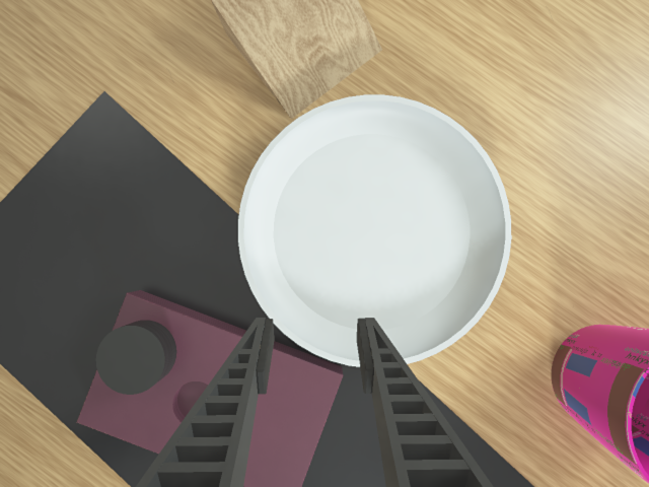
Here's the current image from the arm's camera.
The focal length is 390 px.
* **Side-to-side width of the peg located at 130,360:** 1.9 inches
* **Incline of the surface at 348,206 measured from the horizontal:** 0°
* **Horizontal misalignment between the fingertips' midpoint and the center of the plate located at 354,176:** 2.2 inches
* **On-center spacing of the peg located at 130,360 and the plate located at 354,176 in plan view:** 7.6 inches
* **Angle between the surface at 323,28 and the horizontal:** 28°
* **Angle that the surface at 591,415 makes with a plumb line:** 5°
